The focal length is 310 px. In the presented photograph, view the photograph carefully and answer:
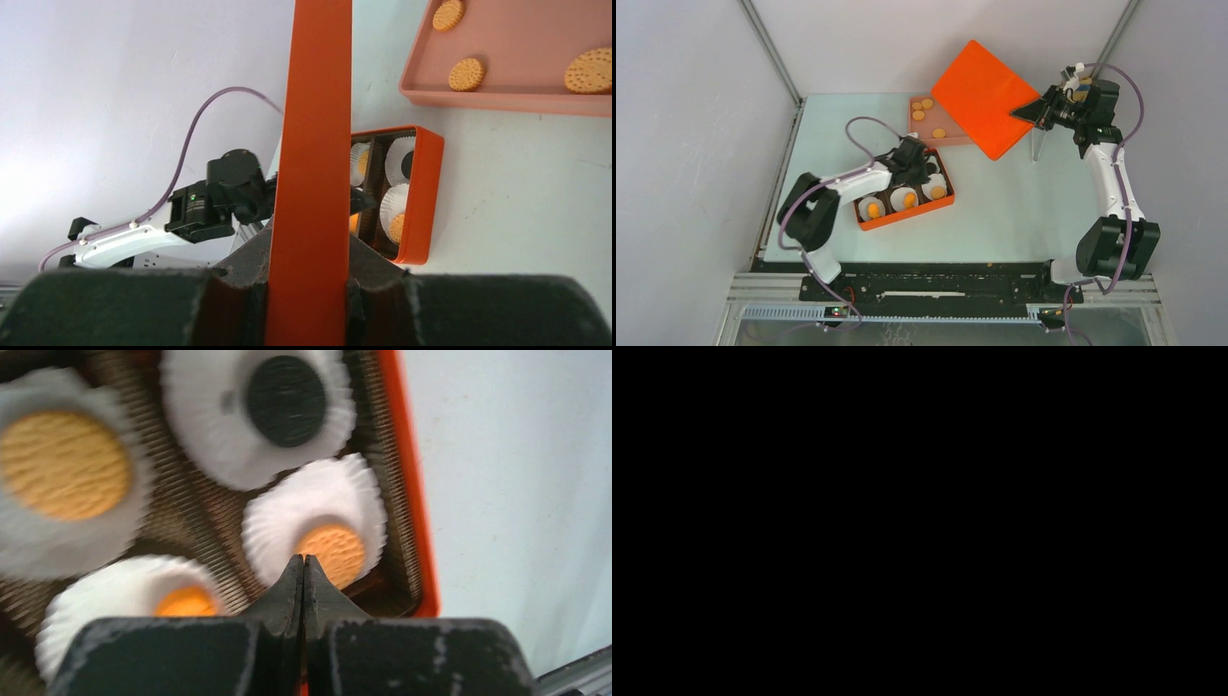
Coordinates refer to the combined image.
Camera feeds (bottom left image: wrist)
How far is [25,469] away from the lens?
0.434ft

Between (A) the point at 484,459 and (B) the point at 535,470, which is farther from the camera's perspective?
(B) the point at 535,470

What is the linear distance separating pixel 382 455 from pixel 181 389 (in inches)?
4.82

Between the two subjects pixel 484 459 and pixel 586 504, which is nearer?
pixel 484 459

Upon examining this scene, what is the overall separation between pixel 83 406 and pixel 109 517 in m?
0.053

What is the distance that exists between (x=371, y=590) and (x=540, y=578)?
0.223 metres

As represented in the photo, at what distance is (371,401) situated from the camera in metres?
0.186

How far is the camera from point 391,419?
0.640 feet

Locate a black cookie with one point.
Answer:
[286, 401]

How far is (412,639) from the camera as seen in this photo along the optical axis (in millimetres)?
32

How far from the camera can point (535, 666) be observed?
1.257ft

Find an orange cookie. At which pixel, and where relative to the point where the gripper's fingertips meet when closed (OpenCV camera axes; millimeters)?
(334,554), offset (19, 2, 53)

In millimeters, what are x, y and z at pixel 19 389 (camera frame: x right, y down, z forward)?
(-124, -58, 132)

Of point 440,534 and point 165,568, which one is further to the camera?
point 440,534

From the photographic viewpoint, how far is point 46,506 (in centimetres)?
13.9

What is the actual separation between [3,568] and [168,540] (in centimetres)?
7.4

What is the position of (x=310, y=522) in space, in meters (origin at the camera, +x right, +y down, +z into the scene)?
(0.001, -0.001, 0.195)

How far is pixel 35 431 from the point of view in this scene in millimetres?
131

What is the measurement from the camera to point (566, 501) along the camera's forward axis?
1.011 feet
